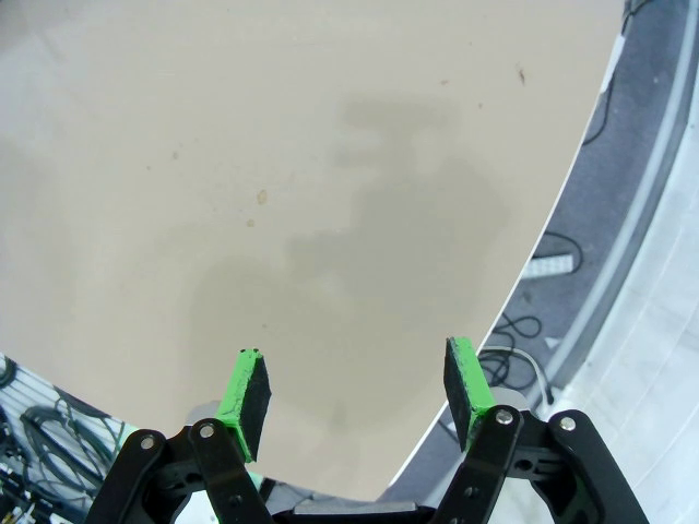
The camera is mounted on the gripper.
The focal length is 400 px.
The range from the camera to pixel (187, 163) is 28.2 centimetres.
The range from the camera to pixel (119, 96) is 26.1 centimetres.
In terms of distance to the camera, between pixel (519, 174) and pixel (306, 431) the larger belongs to pixel (306, 431).
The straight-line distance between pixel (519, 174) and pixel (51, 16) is 43.8 centimetres.
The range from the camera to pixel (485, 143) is 28.2 centimetres.
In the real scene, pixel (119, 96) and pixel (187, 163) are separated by 8.6 centimetres, point to point.
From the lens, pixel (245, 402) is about 11.3 centimetres away.
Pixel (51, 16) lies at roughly 22.8 centimetres from the camera.
